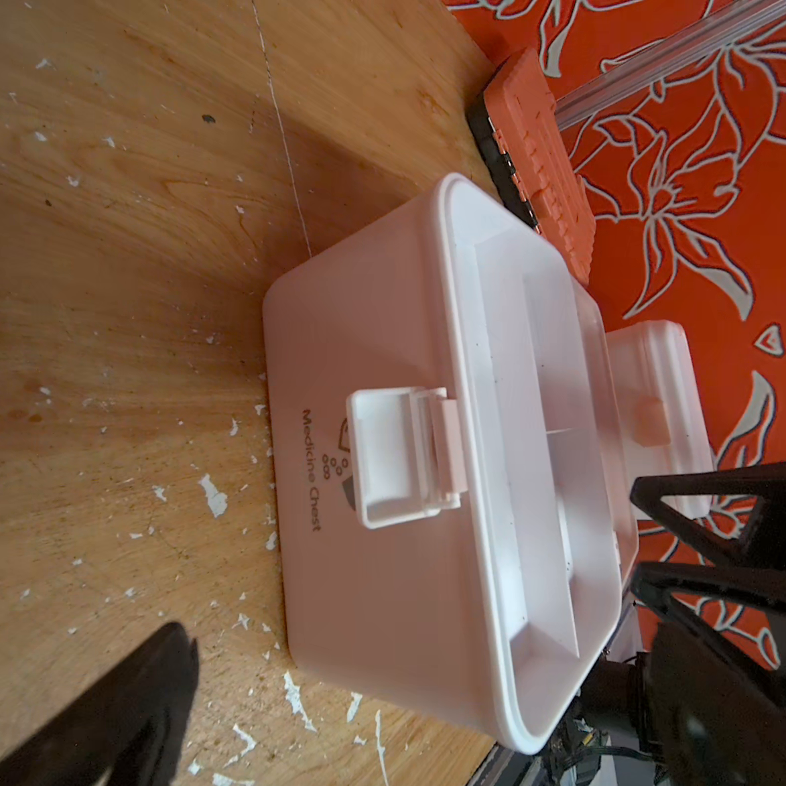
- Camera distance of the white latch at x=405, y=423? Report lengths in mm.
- 167 millimeters.
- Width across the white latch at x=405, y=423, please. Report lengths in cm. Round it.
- 4 centimeters.
